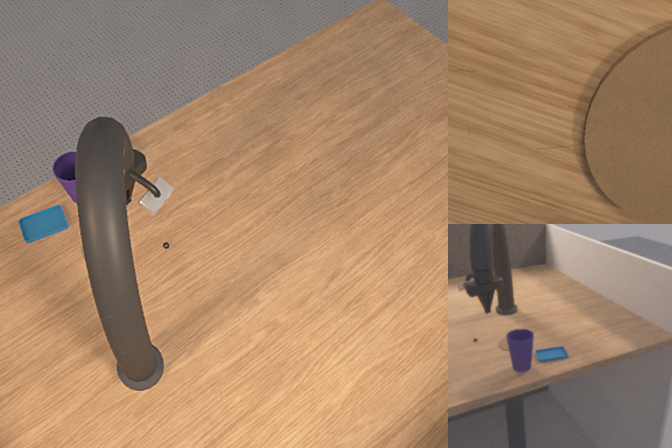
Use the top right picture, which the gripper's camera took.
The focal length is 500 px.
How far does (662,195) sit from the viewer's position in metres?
0.234

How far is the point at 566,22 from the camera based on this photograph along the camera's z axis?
199 millimetres

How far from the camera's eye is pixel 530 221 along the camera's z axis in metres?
0.243

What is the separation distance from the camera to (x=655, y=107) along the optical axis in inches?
8.41

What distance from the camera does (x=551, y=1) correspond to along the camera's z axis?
0.640 feet

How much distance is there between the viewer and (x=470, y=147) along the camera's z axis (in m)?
0.223

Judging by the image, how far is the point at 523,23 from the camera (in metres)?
0.198
